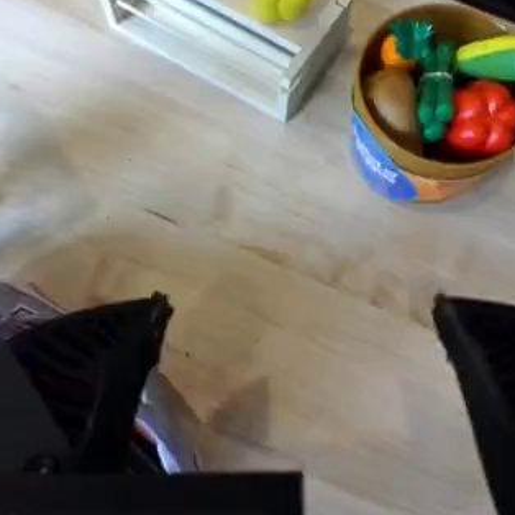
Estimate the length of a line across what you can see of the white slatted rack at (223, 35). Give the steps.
Physical size ≈ 20.1 cm
Edge pixels: (99, 2), (330, 60)
Size in pixels = √((330 - 99)² + (60 - 2)²) = 238 px
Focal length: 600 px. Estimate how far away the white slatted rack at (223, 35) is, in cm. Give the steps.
Distance from the camera = focal length · physical size / size in pixels = 600 · 20.1 / 238 = 50.7 cm
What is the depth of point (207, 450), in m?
0.434
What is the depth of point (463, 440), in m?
0.448
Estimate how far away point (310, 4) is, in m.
0.495
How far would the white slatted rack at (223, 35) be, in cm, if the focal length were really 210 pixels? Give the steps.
Distance from the camera = focal length · physical size / size in pixels = 210 · 20.1 / 238 = 17.7 cm
